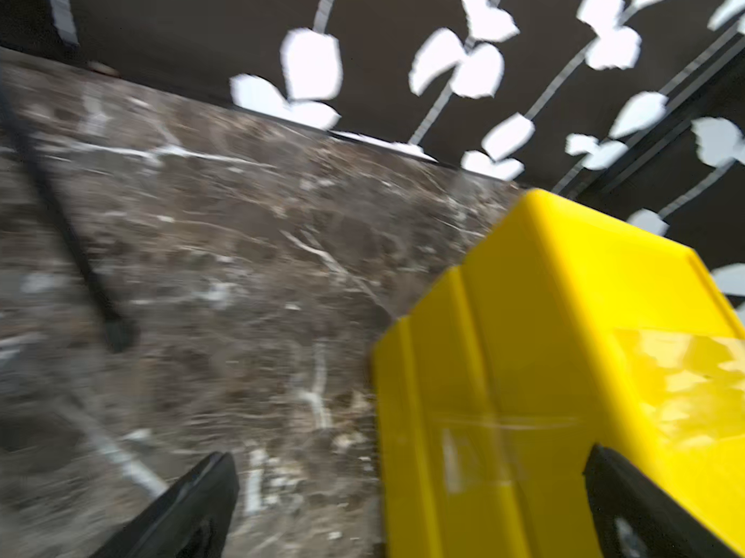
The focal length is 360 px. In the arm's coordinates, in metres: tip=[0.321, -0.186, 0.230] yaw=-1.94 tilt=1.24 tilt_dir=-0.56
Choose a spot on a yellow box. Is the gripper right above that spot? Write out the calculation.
Yellow box: pixel (577, 340)
Where the gripper would land: (247, 544)
Offset right in the image ≈ 0.088 m
Offset up in the image ≈ 0.058 m
Image right, in the arm's axes = (cos(yaw), sin(yaw)) = (cos(-1.94), sin(-1.94)) = (-0.361, -0.933)
Image up, in the arm's axes = (-sin(yaw), cos(yaw)) = (0.933, -0.361)
Move = offset right · image right + offset up · image up = 0.088 · (-0.361, -0.933) + 0.058 · (0.933, -0.361) = (0.022, -0.103) m
Goal = tip + move = (0.321, -0.186) + (0.022, -0.103) = (0.343, -0.289) m
Length of the move = √(0.022² + (-0.103)²) = 0.105 m
Lined up (within 0.02 m)? 0.105 ≥ 0.02, so no
